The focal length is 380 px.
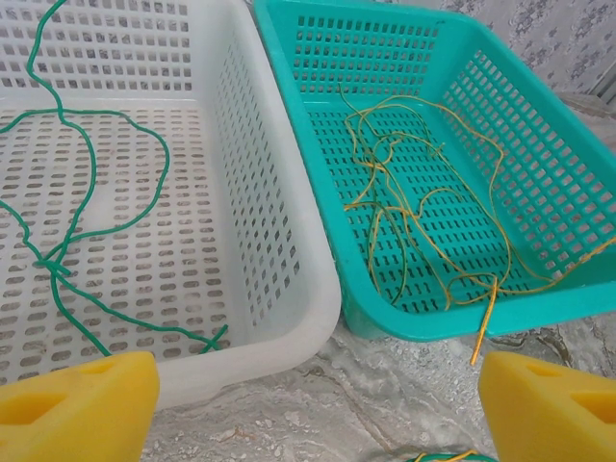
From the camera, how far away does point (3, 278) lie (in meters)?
0.25

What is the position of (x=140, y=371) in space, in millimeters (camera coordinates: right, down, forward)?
(-40, 32, 86)

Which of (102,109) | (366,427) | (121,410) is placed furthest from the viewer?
(102,109)

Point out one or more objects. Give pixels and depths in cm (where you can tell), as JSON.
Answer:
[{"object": "white basket", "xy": [290, 319]}, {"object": "teal basket", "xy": [539, 184], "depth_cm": 34.8}, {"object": "dark green cable", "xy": [88, 206]}]

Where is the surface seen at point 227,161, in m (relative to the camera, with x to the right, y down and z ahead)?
(-0.073, -0.060, 0.323)

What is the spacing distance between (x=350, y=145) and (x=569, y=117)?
0.657 ft

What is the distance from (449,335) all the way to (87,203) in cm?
27.2

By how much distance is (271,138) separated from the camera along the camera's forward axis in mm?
241

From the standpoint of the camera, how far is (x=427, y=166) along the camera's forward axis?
409 mm

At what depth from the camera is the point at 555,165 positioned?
13.22 inches

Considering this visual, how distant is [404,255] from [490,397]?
24.1 centimetres

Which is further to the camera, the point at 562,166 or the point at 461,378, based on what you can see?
the point at 562,166

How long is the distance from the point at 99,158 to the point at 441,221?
1.034ft

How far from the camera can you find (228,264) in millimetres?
287

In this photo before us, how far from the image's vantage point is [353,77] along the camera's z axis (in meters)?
0.43

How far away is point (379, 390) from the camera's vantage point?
0.852ft

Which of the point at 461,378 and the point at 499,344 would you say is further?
the point at 499,344

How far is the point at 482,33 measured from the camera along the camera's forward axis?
409mm
